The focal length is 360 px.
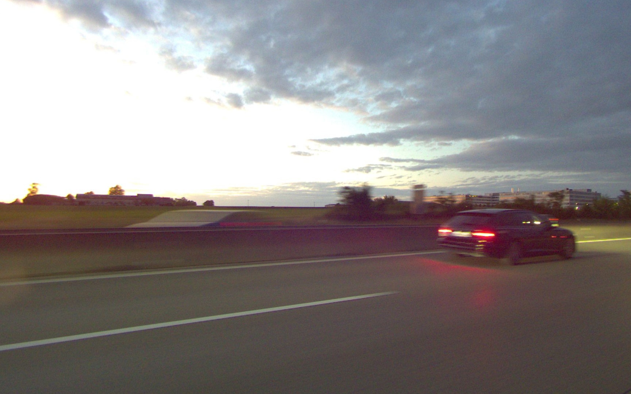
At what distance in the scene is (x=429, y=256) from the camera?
8338mm

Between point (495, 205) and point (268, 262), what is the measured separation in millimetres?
56409

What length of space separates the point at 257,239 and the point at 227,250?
2.86 feet

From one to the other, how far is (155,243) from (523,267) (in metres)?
9.16

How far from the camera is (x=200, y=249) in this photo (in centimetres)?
873

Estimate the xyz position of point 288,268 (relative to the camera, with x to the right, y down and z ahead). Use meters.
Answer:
(-0.62, 1.61, 8.30)

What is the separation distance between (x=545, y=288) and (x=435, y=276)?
198 centimetres

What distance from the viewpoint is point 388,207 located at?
44.3 metres

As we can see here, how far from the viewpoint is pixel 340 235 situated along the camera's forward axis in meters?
11.0

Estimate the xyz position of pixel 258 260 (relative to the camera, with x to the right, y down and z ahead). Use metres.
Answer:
(-1.49, 1.60, 9.28)

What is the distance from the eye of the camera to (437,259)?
8.28 metres

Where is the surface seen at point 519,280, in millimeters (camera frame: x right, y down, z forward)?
(4269, 1677, 7515)

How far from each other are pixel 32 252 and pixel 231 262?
13.2 feet

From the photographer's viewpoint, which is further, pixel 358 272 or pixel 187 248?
pixel 187 248

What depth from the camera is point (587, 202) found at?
71.0 meters

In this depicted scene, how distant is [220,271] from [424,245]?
4758 mm

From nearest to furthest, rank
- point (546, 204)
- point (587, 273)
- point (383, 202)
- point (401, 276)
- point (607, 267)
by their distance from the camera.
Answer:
1. point (401, 276)
2. point (587, 273)
3. point (607, 267)
4. point (383, 202)
5. point (546, 204)

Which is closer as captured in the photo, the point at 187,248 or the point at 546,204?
the point at 187,248

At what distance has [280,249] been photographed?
9833 mm

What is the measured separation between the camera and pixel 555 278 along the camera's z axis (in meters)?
7.79

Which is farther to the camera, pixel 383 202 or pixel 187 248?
pixel 383 202

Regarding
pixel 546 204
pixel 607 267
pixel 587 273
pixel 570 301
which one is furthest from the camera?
pixel 546 204

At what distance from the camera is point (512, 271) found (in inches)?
337
